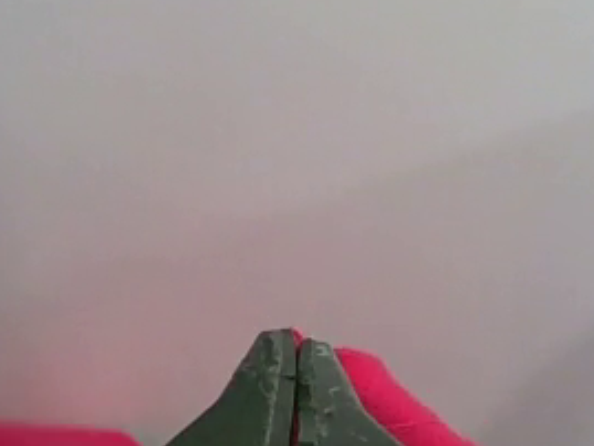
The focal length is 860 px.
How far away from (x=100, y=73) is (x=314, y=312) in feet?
0.936

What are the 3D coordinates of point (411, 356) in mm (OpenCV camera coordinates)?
(111, 130, 832)

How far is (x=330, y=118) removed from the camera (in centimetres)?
70.5

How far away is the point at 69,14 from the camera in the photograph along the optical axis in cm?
61.1

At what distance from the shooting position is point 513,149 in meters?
0.774

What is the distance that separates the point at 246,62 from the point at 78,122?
0.439 feet

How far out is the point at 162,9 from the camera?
63.0 centimetres

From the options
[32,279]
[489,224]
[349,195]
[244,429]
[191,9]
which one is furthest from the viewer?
[489,224]

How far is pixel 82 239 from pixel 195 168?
105mm

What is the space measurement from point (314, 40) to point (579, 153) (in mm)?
289

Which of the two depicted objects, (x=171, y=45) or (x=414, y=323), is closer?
(x=171, y=45)

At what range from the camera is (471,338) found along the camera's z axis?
0.846m

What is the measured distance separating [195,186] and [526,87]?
301 millimetres

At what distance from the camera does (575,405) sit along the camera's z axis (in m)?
0.931

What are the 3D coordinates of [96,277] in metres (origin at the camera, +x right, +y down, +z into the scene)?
(-0.162, 0.044, 0.697)

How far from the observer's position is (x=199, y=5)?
636mm

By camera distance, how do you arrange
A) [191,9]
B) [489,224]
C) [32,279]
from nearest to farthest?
1. [191,9]
2. [32,279]
3. [489,224]

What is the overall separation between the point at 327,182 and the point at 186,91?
14.5 centimetres

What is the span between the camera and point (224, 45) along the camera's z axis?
2.145ft

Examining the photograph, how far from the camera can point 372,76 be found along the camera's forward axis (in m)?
0.703

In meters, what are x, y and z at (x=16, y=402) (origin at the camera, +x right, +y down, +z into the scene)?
(-0.235, 0.151, 0.719)

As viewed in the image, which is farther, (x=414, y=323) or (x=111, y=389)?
(x=414, y=323)

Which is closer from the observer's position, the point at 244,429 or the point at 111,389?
the point at 244,429
